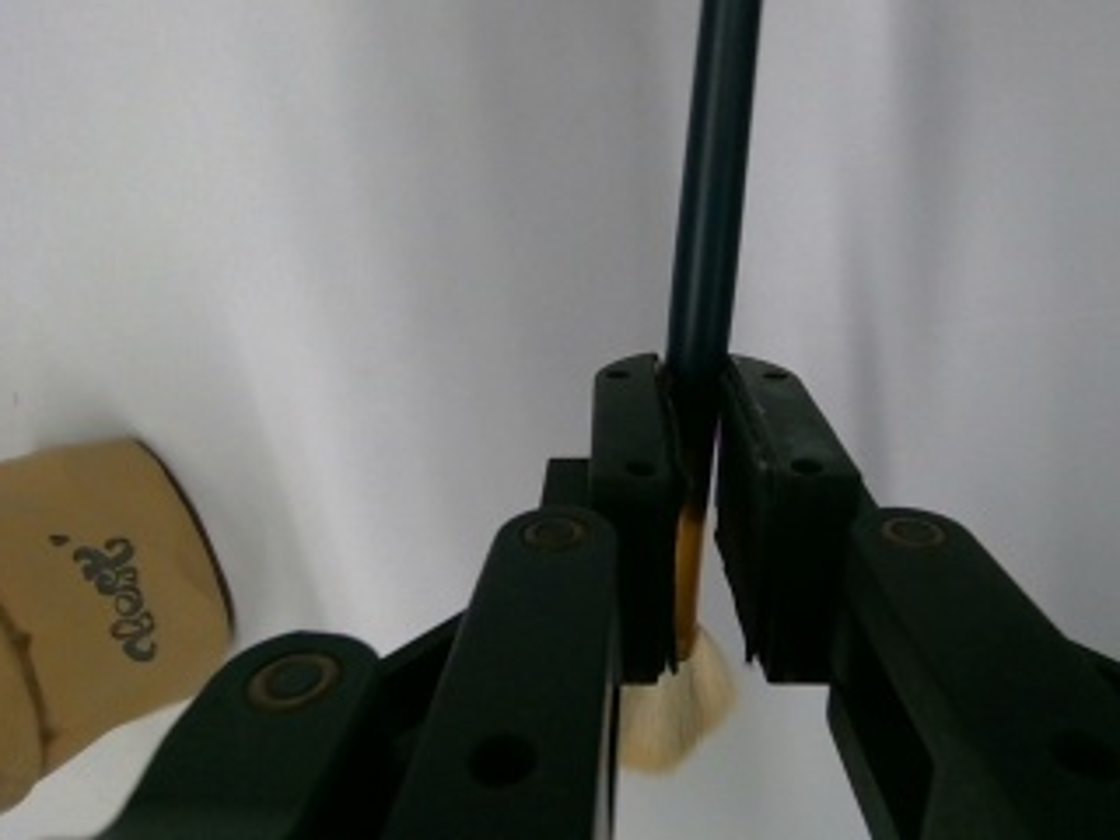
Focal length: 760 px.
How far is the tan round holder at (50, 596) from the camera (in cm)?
18.4
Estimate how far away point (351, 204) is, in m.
0.177
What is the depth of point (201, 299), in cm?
19.4
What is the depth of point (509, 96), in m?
0.163
